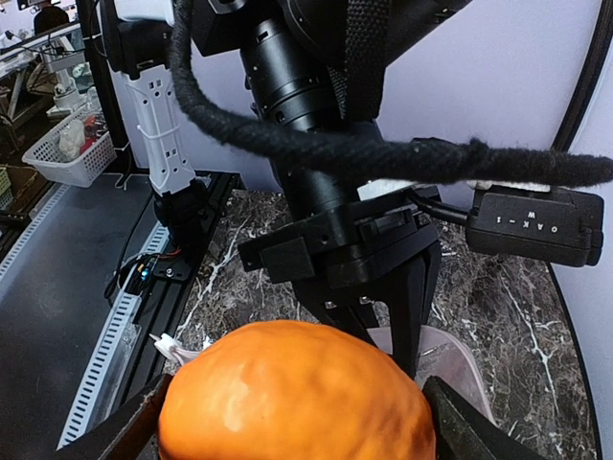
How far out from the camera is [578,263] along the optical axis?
82mm

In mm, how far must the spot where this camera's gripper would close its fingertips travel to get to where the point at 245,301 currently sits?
434

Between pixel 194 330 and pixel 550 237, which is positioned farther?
pixel 194 330

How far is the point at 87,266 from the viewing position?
547 millimetres

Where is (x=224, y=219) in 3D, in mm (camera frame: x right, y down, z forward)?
(-146, -21, 646)

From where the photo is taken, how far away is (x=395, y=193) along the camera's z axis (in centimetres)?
12.8

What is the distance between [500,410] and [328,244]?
0.47 metres

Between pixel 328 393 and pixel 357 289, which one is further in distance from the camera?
pixel 357 289

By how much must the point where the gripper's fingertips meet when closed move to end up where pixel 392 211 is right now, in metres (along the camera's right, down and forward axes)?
(0.037, -0.059, 0.032)

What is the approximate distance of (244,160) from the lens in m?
0.73

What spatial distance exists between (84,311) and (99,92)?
18.36 inches

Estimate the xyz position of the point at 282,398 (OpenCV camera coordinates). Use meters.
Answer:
(-0.003, 0.037, 0.066)

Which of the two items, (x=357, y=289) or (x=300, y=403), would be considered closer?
(x=300, y=403)

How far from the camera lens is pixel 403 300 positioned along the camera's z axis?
0.13 m

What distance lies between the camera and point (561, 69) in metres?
0.46

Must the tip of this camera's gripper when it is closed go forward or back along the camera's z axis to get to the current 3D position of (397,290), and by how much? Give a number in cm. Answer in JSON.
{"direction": "forward", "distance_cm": 3.7}

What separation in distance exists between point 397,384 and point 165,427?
0.06 metres

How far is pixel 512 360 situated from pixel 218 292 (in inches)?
19.81

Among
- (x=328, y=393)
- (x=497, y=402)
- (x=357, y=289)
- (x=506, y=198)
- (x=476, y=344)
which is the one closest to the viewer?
(x=328, y=393)

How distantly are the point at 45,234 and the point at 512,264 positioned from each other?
1.02m

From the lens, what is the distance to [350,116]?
0.442 ft

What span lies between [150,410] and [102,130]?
0.88m

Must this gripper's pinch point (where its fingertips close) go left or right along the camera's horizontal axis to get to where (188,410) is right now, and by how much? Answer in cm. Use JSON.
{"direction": "left", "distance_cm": 2.6}

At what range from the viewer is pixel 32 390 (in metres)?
0.36

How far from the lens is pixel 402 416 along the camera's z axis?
2.82 inches

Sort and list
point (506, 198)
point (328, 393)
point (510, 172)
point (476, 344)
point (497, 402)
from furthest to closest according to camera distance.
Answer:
point (476, 344) → point (497, 402) → point (506, 198) → point (328, 393) → point (510, 172)

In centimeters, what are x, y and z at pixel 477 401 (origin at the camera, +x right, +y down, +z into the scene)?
(8.3, 7.9, 12.2)
